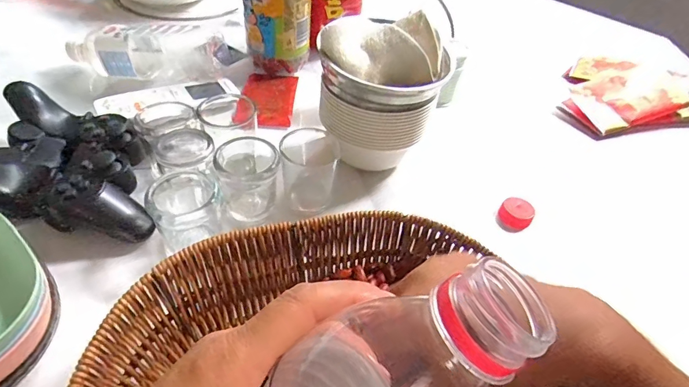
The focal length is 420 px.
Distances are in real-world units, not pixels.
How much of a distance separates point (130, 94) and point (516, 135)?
0.550 m

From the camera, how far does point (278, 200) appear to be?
0.395 meters

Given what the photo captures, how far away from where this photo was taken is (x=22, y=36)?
626mm

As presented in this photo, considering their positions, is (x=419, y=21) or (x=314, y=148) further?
(x=314, y=148)

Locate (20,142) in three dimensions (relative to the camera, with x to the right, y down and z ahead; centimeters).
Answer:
(-30.8, -4.9, 38.6)

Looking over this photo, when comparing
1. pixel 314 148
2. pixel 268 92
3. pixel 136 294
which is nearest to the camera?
pixel 136 294

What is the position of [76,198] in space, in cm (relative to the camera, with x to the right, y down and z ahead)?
(-21.9, 0.4, 33.4)

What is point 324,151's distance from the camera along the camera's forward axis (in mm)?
413

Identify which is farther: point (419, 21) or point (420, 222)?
point (419, 21)

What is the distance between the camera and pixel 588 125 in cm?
54.2

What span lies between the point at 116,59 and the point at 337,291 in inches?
18.82

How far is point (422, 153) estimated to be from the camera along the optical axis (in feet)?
2.935

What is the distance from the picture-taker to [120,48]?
0.493 meters

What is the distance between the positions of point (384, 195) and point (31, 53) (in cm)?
67.5

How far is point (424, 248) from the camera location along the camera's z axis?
32.0 cm

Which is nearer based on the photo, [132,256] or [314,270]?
[314,270]

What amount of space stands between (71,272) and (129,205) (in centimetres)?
6.7

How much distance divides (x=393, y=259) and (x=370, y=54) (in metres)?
0.184

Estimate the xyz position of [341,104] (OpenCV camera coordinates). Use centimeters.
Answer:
(-0.3, -8.4, 39.3)

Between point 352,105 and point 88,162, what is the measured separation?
9.43 inches

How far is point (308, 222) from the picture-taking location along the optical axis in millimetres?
304

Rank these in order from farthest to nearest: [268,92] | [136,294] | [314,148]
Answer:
[268,92]
[314,148]
[136,294]

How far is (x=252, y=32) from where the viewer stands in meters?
0.548
